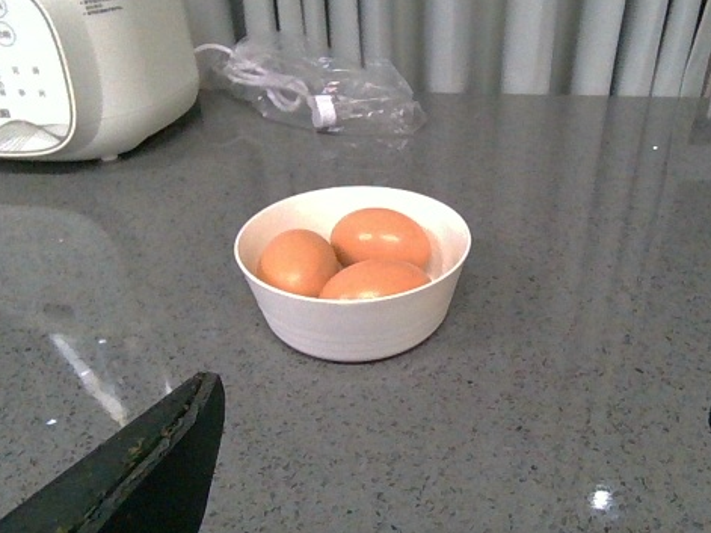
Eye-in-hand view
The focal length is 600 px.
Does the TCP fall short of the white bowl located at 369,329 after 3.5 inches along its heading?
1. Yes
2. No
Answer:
1. Yes
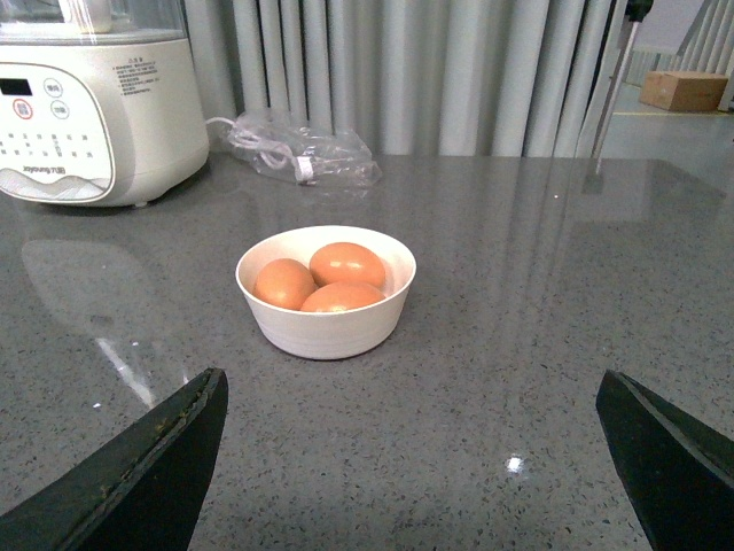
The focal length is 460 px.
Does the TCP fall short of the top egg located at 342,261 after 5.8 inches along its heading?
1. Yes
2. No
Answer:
1. Yes
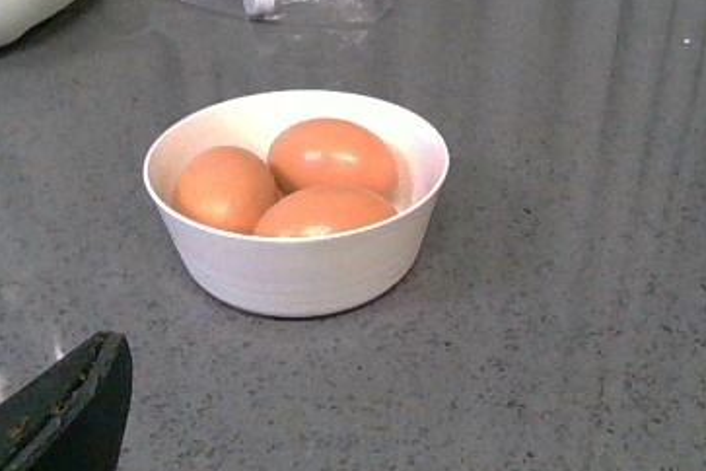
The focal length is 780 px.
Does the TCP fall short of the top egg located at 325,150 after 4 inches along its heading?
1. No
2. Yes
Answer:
2. Yes
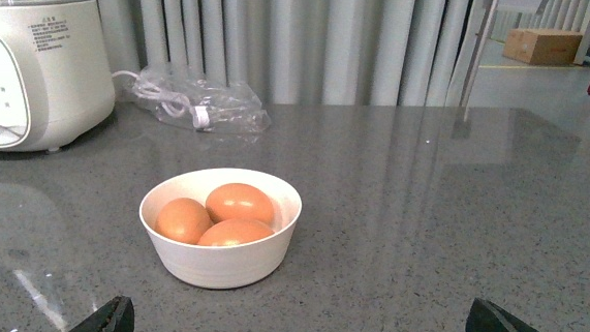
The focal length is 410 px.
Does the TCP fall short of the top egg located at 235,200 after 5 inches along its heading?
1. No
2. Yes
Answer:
2. Yes
